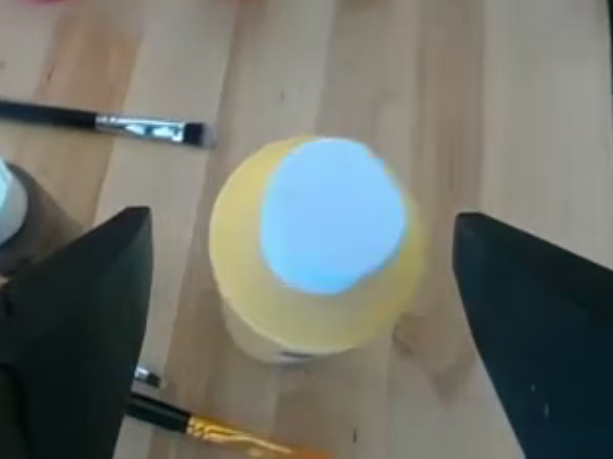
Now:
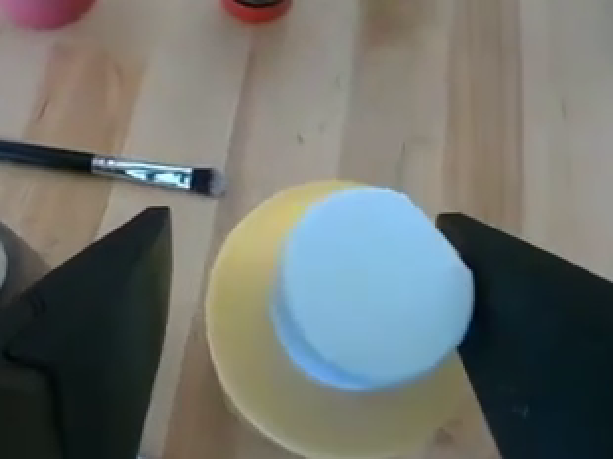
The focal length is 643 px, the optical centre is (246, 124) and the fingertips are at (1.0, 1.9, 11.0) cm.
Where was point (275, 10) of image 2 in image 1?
out of view
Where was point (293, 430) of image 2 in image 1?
[279, 326]
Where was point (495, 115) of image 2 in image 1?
[458, 73]
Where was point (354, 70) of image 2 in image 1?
[332, 32]
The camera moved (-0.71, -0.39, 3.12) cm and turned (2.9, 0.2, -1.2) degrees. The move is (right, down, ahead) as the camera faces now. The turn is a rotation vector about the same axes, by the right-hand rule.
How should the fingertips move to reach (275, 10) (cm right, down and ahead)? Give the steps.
In image 1: out of view, so can't triangulate
Depth by eye ≈ 29.1 cm
Right of the camera = (x − centre x) × depth ÷ focal length = (275 − 246) × 29.1 ÷ 643 = 1.3 cm
Down from the camera = (y − centre y) × depth ÷ focal length = (10 − 124) × 29.1 ÷ 643 = -5.2 cm
From the fingertips = (right, down, depth) − fingertips = (1.3, -5.2, 29.1) − (1.0, 1.9, 11.0) = (0.3, -7.1, 18.1) cm
Is that point where the fingertips would close? no
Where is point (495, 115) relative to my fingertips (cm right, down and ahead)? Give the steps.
In image 1: (458, 73)
Lens distortion: small
Corrected for the turn = (458, 73) rotated by (-2.9, -0.2, 1.2) degrees = (456, 110)
Disparity in x = 456 − 495 = -39 px
Pixels from centre = 456 − 246 = 210 px
Depth = (focal length × move right − pixels from centre × move ahead) ÷ disparity = (643 × (-0.71) − 210 × 3.12) ÷ (-39) = (-456.53 − 655.2) ÷ (-39) = -1111.73 ÷ (-39) = 28.5 cm
Right of the camera = (x − centre x) × depth ÷ focal length = (495 − 246) × 28.5 ÷ 643 = 11.0 cm
Down from the camera = (y − centre y) × depth ÷ focal length = (115 − 124) × 28.5 ÷ 643 = -0.4 cm
From the fingertips = (right, down, depth) − fingertips = (11.0, -0.4, 28.5) − (1.0, 1.9, 11.0) = (10.0, -2.3, 17.5) cm
Is that point where the fingertips would close? no
